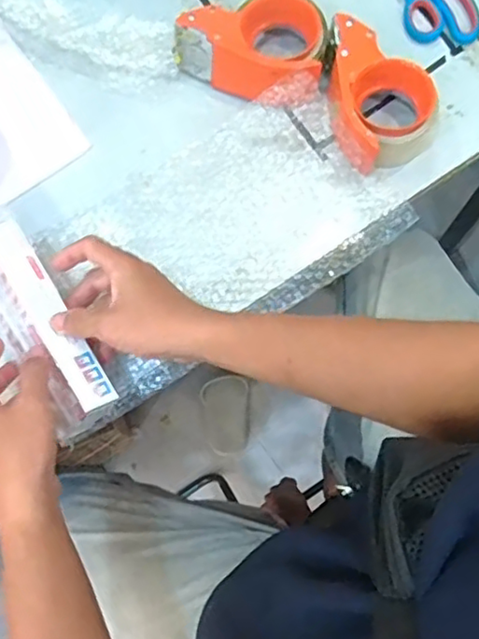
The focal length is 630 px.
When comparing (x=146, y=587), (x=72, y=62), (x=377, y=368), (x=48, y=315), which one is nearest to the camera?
(x=377, y=368)

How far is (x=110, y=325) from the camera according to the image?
1.649 ft

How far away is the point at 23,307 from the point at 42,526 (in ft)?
0.614

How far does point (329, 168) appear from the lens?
2.092ft

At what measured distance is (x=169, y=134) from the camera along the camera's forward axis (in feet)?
2.156

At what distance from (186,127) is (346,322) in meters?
0.313

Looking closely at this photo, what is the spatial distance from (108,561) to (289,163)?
43.7 centimetres

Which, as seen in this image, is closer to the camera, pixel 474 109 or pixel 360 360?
pixel 360 360

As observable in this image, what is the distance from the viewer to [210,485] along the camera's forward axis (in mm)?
1267

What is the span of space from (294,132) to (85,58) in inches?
9.07

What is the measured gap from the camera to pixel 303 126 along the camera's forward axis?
63.9 cm

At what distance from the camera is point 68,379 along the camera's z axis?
525mm

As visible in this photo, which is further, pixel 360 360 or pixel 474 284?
pixel 474 284

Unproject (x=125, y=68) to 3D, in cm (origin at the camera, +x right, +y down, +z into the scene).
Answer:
(-11.6, -25.7, 66.4)

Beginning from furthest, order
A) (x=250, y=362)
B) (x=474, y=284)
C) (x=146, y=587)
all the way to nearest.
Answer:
(x=474, y=284)
(x=146, y=587)
(x=250, y=362)

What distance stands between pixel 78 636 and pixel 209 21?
0.546 metres

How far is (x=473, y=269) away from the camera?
1.382 m

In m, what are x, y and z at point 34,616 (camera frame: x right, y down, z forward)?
(-0.138, 0.200, 0.424)

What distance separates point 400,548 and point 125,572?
0.384 metres

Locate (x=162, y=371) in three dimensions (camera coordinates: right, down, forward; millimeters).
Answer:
(-72, 50, 599)

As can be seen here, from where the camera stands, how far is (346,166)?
634 mm

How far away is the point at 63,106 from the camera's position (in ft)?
2.194

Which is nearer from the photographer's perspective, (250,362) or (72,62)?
(250,362)
